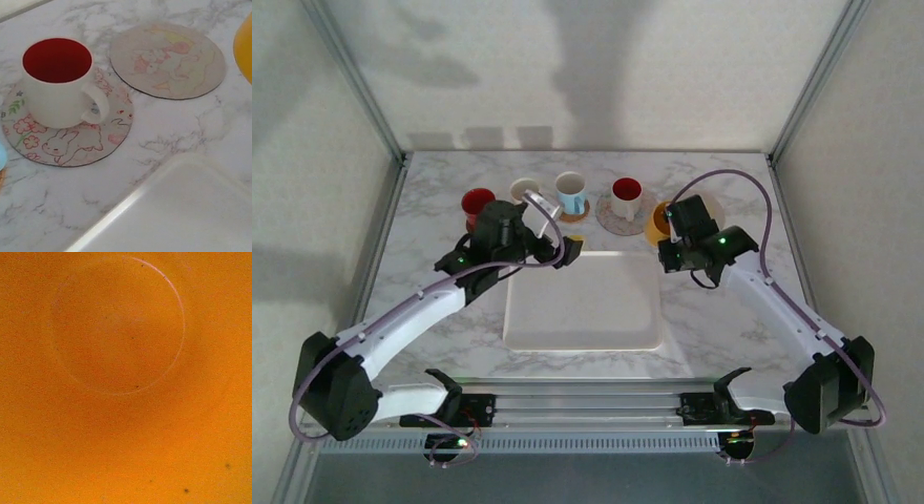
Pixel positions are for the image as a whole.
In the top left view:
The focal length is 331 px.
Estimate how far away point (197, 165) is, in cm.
39.2
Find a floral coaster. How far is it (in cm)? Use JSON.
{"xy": [75, 140], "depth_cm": 40.9}
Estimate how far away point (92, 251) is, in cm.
32.6
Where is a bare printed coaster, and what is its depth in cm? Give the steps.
Position in the image: (168, 60)
Edge pixels: (110, 49), (225, 72)
Size in the image = √((225 − 110)² + (72 − 49)²) = 117 px
True size ≈ 18.0 cm
Depth = focal length × true size ÷ size in the image = 331 × 18.0 ÷ 117 = 50.9 cm
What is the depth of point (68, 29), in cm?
54.8
